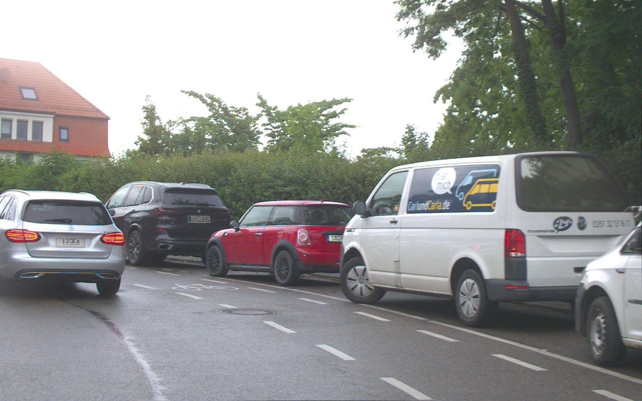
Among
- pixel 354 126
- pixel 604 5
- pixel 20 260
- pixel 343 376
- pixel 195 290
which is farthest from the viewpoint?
pixel 354 126

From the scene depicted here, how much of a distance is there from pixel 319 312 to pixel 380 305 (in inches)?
38.0

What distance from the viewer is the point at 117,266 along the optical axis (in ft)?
49.3

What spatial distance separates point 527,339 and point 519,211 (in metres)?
1.42

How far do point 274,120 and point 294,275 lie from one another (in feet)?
67.2

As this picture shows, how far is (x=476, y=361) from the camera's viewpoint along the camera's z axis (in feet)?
35.9

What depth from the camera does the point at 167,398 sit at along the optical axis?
28.7 feet

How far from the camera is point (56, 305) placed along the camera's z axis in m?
15.2

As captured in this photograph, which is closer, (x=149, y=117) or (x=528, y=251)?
(x=528, y=251)

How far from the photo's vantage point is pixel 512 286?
12.6m

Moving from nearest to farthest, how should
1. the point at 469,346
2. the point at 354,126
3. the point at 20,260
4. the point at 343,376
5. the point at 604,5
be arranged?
the point at 343,376 → the point at 469,346 → the point at 20,260 → the point at 604,5 → the point at 354,126

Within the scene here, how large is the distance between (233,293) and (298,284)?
1.26 meters

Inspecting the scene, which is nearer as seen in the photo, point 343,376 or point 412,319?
point 343,376

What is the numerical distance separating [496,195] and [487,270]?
850mm

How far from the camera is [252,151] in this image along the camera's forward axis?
3535 centimetres

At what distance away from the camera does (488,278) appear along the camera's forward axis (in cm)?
1266

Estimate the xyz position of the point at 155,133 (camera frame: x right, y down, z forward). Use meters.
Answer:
(-5.37, -2.06, 37.80)

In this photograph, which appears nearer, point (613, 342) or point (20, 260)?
point (613, 342)

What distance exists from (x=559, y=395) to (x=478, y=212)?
4.37m

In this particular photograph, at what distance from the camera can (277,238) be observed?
1942 cm

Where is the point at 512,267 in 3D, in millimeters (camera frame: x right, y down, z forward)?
(2114, 768, 12537)

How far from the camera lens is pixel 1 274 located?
15.3 m

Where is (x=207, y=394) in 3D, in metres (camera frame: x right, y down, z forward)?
(-0.86, 1.51, 8.80)
